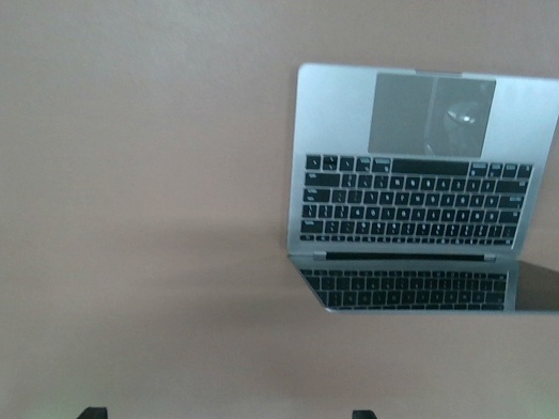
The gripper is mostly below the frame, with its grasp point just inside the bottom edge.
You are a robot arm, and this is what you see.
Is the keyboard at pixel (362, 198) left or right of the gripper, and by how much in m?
From here, 0.132 metres to the right.
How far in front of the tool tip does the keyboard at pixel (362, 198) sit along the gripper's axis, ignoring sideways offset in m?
Close to 0.327 metres.
